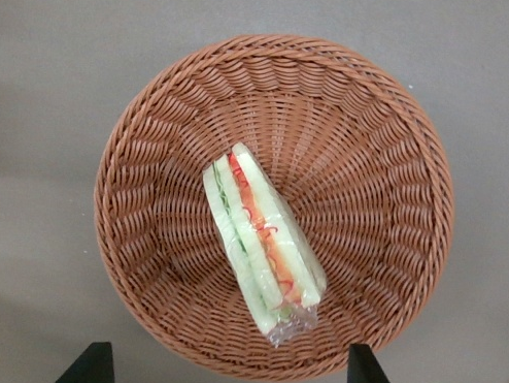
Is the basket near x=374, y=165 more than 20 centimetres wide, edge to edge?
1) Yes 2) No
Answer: 1
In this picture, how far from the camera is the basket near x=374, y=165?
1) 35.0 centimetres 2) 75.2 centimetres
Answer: 1
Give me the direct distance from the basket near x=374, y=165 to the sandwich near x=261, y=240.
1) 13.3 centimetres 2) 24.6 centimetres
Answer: 1
